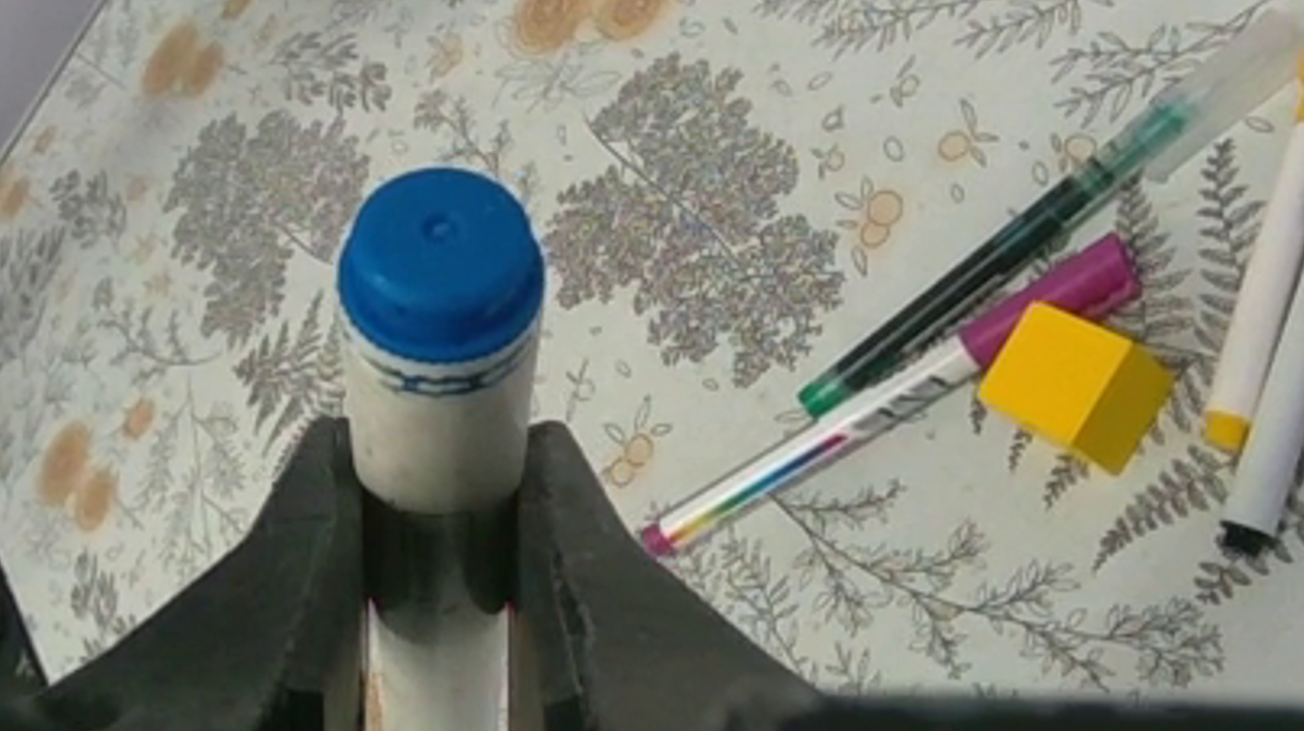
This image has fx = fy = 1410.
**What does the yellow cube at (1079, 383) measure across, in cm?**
I'd put it at 3.4 centimeters.

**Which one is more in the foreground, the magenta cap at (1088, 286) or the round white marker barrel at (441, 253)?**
The round white marker barrel, by the look of it.

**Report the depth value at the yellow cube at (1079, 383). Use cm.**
Roughly 29.4 centimeters.

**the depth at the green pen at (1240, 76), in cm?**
It's about 31.7 centimeters away.

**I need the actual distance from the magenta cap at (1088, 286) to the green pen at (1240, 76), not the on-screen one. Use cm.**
Best guess: 6.0 centimeters.

